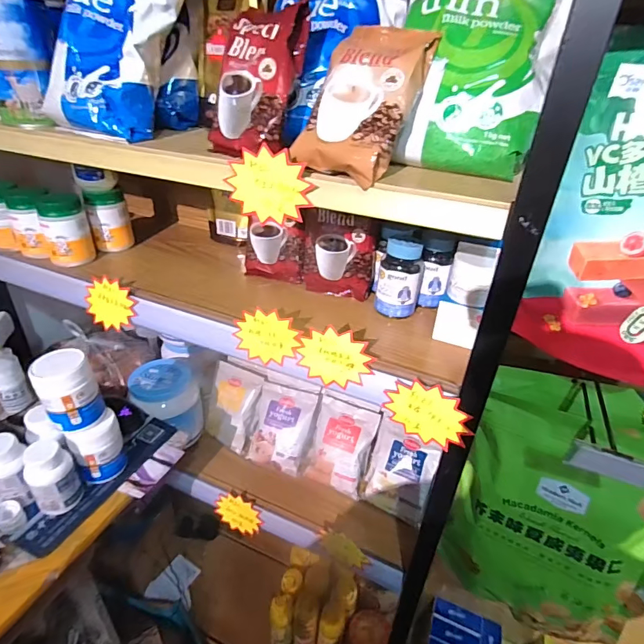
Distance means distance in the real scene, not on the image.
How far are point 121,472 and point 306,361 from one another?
0.349 metres

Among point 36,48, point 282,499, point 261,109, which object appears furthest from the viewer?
point 282,499

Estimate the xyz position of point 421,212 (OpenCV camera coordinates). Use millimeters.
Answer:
(101, -111, 423)

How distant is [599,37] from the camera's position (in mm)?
289

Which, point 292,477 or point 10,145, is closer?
point 10,145

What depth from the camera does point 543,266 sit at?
560mm

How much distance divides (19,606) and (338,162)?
2.043 feet

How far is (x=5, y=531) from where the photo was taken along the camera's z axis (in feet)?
1.793

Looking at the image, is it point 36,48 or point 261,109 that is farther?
point 36,48

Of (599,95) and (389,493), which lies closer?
(599,95)

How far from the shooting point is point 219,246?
0.809m

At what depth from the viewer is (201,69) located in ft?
2.020

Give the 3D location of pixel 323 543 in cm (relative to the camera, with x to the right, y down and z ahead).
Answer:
(0.3, 38.4, 72.3)

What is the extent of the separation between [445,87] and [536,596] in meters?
0.677

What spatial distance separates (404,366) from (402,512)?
380 mm

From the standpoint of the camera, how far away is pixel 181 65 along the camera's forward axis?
601 millimetres

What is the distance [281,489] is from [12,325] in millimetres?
595

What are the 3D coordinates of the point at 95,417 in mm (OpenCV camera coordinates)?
(-319, 134, 587)

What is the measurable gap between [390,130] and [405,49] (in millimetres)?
90

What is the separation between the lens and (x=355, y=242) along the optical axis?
0.618m

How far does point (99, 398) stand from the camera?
0.588 meters

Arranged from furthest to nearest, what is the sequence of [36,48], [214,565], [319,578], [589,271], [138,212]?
[214,565] → [319,578] → [138,212] → [36,48] → [589,271]

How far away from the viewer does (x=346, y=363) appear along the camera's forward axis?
52.9cm
